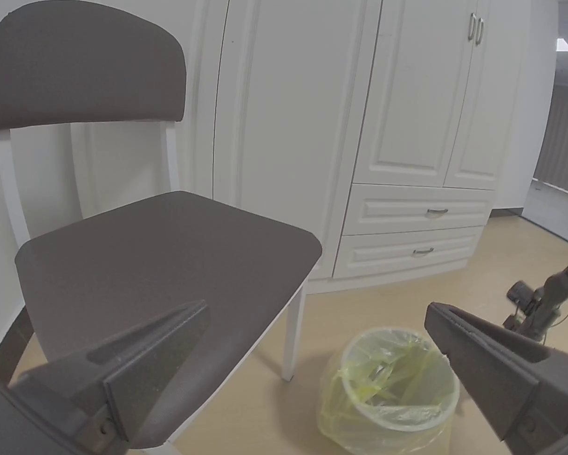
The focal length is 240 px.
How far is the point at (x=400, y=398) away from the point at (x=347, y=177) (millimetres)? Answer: 586 mm
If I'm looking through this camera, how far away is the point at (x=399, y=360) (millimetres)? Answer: 465 mm
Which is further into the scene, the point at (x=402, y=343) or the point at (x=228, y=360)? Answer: the point at (x=402, y=343)
